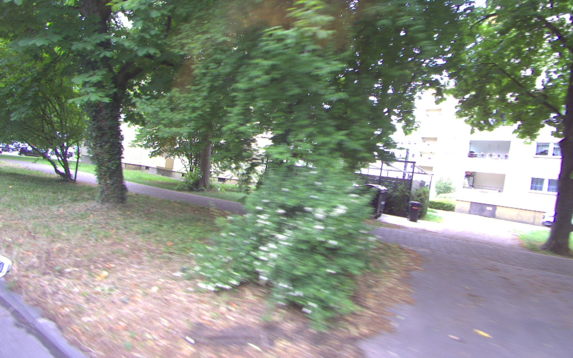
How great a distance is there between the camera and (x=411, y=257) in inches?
250

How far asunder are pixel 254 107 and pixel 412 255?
196 inches

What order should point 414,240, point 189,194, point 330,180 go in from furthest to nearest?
point 189,194, point 414,240, point 330,180

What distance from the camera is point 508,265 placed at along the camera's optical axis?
22.4 ft

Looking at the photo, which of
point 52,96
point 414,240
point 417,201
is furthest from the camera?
point 417,201

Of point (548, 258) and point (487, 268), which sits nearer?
point (487, 268)

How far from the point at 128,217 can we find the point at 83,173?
50.5 ft

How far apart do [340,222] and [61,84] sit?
13444mm

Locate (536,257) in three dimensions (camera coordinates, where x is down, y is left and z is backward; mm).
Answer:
(1875, -6885, -8165)

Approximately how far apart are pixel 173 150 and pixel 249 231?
15.7 meters

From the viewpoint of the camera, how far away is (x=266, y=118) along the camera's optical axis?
3959 mm

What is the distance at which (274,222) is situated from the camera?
329 centimetres

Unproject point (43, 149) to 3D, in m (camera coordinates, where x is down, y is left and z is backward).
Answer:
(-1.37, 9.37, -11.31)

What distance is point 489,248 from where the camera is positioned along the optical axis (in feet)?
28.9

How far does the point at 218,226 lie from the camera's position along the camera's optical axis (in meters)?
6.86

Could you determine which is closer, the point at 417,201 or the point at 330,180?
the point at 330,180

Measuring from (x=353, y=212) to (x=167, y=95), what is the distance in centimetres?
511

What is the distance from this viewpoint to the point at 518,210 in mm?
23025

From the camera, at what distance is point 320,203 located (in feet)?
10.3

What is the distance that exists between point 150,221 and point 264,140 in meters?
3.72

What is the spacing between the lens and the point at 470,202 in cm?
2520

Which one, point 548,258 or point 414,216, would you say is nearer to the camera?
point 548,258

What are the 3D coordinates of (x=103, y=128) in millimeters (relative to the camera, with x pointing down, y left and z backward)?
(-1235, 4011, -6403)
